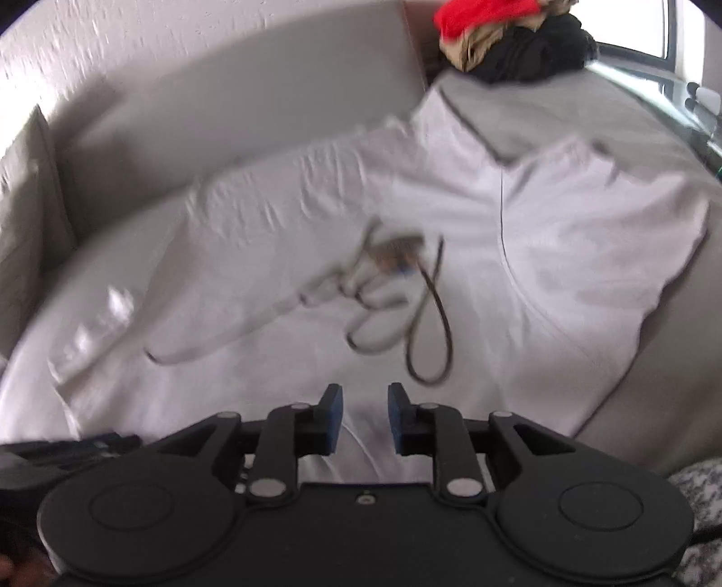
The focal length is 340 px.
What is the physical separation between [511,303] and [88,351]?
0.441 metres

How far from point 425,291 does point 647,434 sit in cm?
16.8

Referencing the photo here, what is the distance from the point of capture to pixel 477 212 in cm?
25.3

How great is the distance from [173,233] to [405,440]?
467mm

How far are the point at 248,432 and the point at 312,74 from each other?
1.886 feet

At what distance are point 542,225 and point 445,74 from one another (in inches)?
16.14

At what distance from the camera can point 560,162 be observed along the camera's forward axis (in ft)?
0.740

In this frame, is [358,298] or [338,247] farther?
[338,247]

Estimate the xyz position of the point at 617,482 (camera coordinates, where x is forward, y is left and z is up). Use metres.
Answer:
(0.049, -0.050, -0.034)

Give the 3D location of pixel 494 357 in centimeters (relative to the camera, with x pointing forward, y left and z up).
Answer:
(18.2, -7.0, -2.5)

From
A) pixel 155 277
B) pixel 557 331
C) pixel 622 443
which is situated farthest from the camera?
pixel 155 277

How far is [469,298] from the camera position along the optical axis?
21.4cm

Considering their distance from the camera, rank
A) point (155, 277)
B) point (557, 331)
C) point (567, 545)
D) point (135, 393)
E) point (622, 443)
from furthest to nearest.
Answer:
point (155, 277) > point (135, 393) > point (557, 331) > point (622, 443) > point (567, 545)

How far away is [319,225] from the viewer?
1.072 ft

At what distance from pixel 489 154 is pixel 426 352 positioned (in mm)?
201

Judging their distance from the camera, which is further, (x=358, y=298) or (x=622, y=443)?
(x=358, y=298)

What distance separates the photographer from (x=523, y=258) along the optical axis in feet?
0.658

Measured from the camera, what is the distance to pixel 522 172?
24.0 centimetres

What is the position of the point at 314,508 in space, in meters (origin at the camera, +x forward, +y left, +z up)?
(0.052, 0.010, -0.034)

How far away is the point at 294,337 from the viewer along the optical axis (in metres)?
0.226

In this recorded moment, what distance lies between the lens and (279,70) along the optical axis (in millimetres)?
454

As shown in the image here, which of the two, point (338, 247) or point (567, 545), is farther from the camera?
point (338, 247)

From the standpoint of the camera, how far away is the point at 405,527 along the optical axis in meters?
0.048
